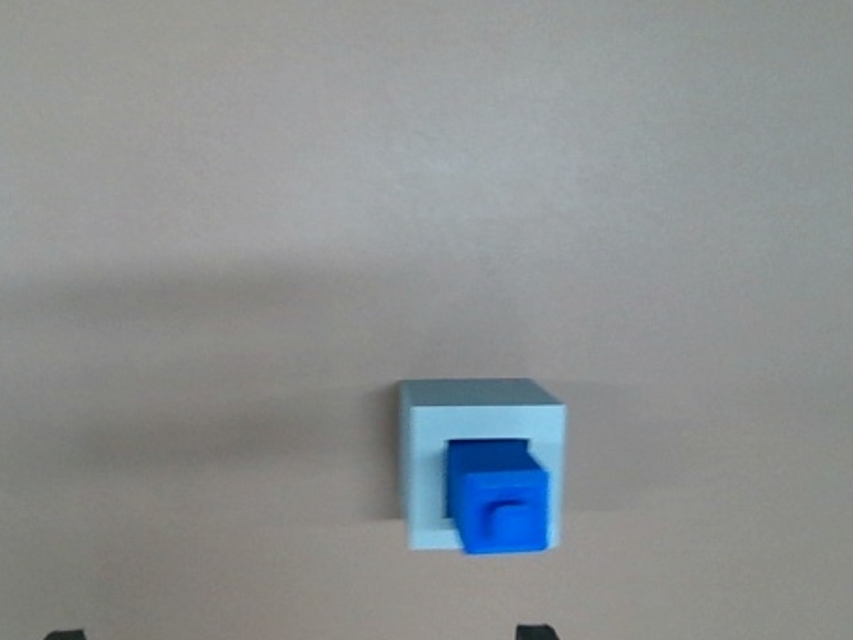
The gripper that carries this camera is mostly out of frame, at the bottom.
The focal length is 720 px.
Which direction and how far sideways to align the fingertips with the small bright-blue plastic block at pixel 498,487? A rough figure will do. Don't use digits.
right by eight centimetres

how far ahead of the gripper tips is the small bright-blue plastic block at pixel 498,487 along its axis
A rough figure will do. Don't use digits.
twenty-two centimetres

